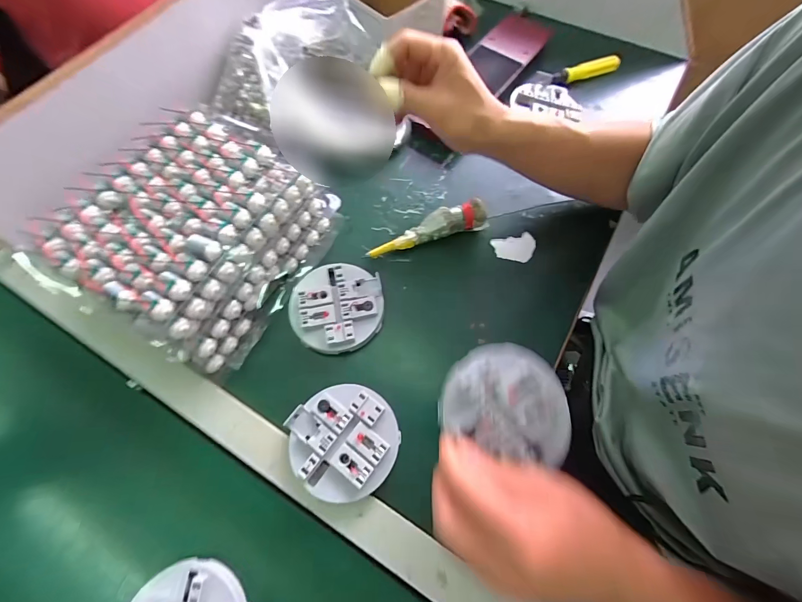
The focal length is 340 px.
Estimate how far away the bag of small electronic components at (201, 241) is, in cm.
37.8
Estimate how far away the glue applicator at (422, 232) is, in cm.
41.4
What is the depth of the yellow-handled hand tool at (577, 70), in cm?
52.5
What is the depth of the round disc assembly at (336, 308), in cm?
38.1
